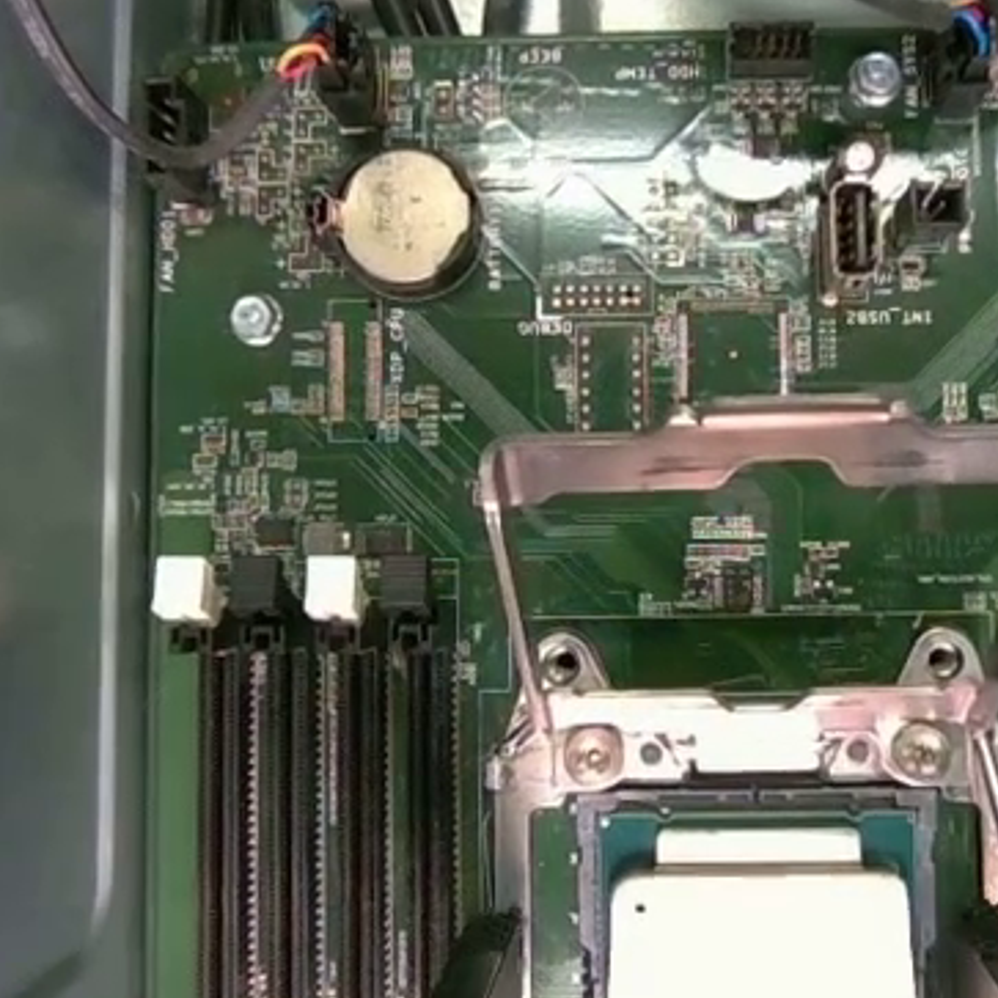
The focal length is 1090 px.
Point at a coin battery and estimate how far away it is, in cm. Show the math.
Position in the image: (402, 224)
Opposite edges: (359, 163), (457, 281)
Size in pixels = sqrt((457 - 359)^2 + (281 - 163)^2) = 153 px
True size ≈ 2.3 cm
Depth = focal length * true size / size in pixels = 1090 * 2.3 / 153 = 16.4 cm
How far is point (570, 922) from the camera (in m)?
0.157
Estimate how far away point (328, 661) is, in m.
0.156
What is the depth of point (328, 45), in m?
0.149
